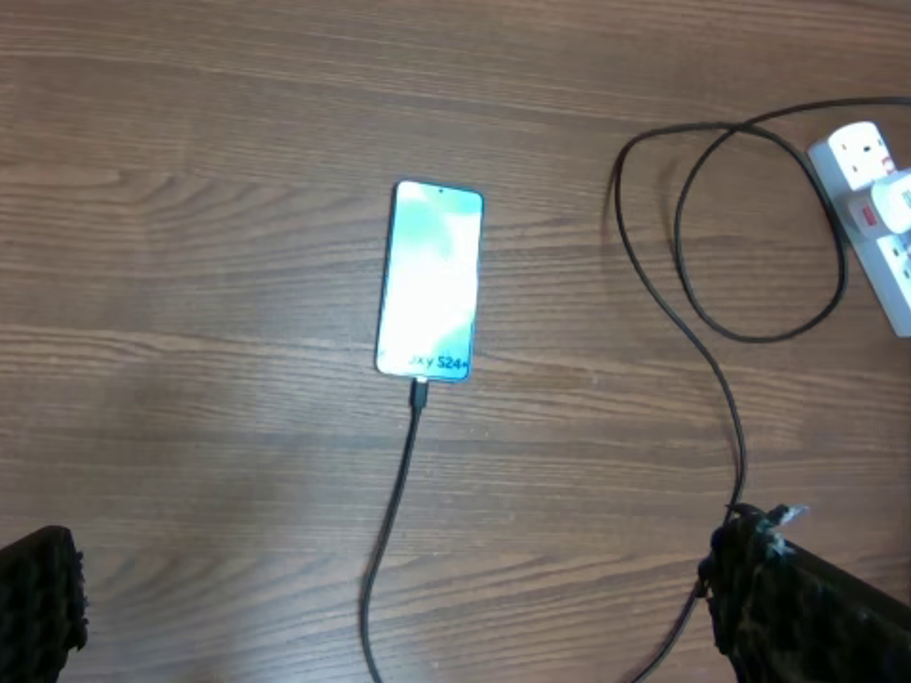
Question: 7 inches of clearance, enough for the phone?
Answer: Yes.

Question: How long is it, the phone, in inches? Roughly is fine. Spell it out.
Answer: Six inches.

